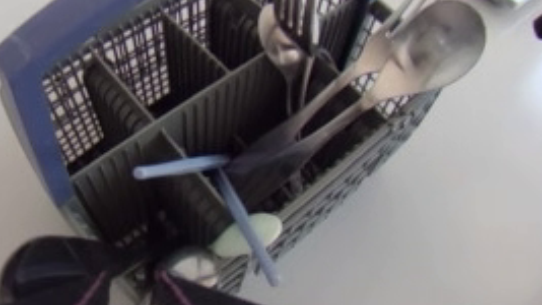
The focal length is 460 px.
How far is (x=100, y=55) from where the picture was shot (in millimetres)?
249

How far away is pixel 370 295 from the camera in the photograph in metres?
0.312

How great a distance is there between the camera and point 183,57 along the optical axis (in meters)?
0.276

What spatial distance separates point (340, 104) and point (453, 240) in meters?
0.165

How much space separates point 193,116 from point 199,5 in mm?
88

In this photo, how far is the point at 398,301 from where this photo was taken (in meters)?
0.313

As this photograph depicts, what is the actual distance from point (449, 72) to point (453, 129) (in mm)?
186

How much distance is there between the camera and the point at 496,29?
46.8cm

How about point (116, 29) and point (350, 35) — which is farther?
point (350, 35)

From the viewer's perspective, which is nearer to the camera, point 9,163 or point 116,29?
point 116,29

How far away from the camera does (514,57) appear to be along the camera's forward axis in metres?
0.451

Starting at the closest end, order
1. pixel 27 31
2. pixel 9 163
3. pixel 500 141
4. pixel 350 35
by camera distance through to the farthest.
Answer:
pixel 27 31 → pixel 350 35 → pixel 9 163 → pixel 500 141

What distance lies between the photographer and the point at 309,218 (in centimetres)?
28.5

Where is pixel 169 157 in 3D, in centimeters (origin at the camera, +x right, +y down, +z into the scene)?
(-5.0, 0.3, 22.6)

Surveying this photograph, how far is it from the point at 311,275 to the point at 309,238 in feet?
0.086

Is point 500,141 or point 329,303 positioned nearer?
point 329,303

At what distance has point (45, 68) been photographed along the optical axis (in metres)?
0.125

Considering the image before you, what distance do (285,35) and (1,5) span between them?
329mm

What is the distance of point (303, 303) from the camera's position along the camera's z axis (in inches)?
11.92

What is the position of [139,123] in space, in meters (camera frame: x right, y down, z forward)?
(-0.069, -0.016, 0.235)

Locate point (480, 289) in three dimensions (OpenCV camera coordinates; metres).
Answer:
(0.171, 0.102, 0.327)

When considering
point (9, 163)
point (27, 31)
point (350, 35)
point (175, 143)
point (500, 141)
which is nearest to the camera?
point (27, 31)

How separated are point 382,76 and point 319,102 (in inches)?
1.48
